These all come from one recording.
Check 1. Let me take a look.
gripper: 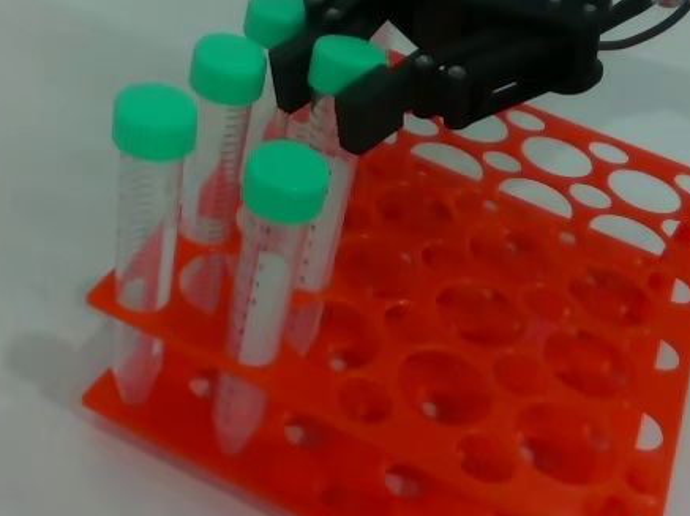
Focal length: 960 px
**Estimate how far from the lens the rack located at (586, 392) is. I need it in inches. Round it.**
12

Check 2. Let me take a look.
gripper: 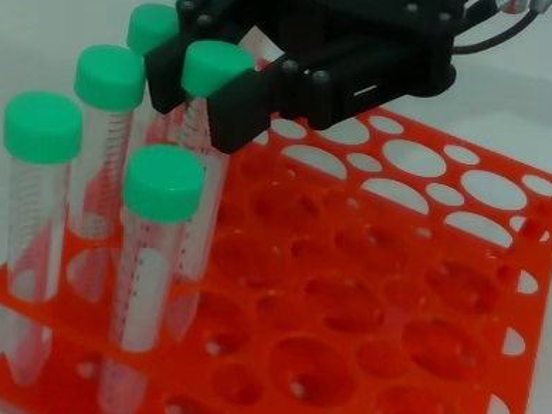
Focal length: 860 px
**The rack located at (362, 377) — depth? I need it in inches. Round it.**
11

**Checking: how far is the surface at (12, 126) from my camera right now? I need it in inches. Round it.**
9

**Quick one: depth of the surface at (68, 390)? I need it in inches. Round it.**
11

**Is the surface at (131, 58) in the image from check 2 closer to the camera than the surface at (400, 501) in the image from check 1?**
yes

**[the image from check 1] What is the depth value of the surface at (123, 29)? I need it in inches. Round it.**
19

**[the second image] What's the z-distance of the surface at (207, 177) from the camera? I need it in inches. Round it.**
10

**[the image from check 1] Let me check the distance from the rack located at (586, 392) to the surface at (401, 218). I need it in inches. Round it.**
3

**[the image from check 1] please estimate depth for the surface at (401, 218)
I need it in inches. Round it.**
13

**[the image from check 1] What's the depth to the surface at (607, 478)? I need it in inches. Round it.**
10

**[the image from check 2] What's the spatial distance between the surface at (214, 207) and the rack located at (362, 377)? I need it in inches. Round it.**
3

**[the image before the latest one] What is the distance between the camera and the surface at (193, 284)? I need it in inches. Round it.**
11

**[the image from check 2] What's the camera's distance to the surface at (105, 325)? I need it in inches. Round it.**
10

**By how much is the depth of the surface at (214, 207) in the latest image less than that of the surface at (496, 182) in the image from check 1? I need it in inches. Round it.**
4

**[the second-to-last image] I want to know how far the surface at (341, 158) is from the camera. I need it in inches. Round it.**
11

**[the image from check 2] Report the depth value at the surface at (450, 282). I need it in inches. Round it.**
13

